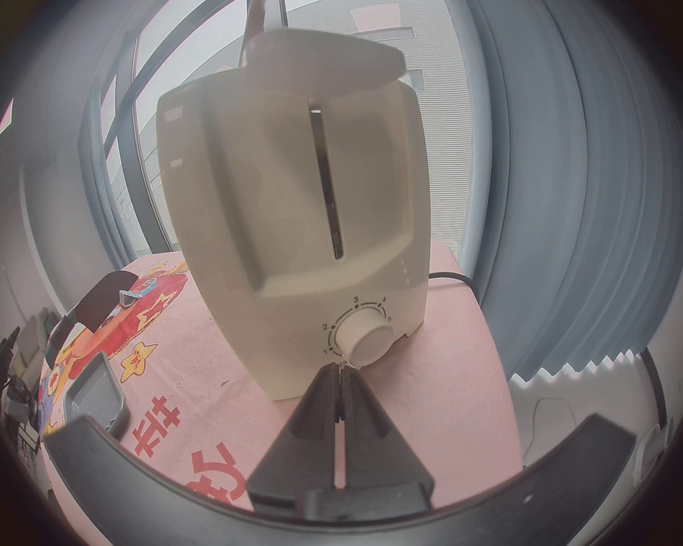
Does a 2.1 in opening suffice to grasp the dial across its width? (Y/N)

Y

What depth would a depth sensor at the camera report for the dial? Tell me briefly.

Roughly 3.2 in from the viewpoint.

